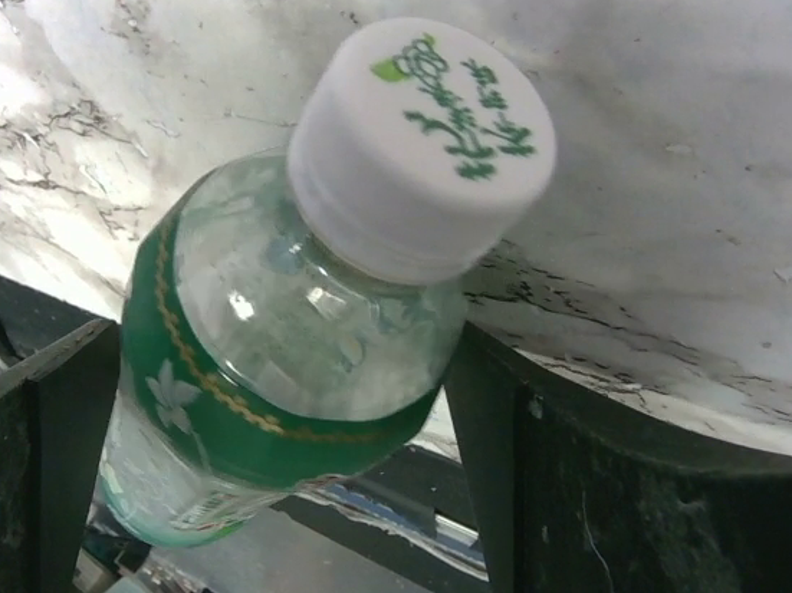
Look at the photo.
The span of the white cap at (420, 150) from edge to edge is 3.3 cm.
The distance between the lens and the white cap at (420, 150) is 8.1 cm.
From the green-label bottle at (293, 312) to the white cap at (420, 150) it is 3.6 cm.
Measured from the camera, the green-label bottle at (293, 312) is 10.3 cm away.
